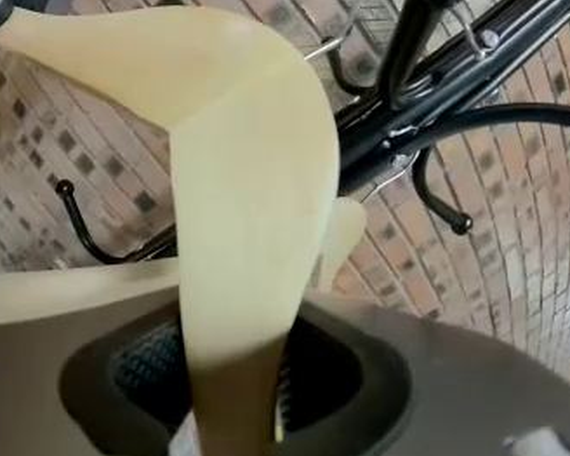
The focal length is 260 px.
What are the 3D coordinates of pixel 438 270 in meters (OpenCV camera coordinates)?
(0.353, 0.109, 0.600)

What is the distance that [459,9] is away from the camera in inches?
11.76

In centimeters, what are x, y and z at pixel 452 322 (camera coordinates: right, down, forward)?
(47.4, 28.3, 72.2)

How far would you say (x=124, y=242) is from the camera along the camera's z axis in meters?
0.558

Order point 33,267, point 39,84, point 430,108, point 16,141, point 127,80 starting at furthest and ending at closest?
point 33,267
point 16,141
point 39,84
point 430,108
point 127,80

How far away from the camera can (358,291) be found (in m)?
0.628

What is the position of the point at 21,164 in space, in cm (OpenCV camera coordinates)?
(-63.6, -11.7, 44.0)

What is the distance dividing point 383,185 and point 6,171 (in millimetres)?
898

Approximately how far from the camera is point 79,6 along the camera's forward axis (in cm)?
26.4

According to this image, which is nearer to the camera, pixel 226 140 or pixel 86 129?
pixel 226 140

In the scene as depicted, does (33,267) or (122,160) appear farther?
(33,267)

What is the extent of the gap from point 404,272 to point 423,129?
0.500 metres

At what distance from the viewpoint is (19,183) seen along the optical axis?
1.546 ft

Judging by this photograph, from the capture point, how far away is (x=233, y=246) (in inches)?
3.29

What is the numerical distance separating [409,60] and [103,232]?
663mm

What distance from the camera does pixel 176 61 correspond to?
0.251 ft

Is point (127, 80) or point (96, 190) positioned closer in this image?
point (127, 80)

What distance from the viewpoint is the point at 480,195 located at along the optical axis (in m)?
0.492

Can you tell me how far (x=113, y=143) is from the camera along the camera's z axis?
41.9 cm

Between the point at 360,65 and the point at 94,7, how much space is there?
0.468m

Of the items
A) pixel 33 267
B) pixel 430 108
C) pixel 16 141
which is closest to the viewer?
pixel 430 108

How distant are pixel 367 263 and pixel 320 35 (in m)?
0.451

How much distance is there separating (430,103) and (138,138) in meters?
0.458
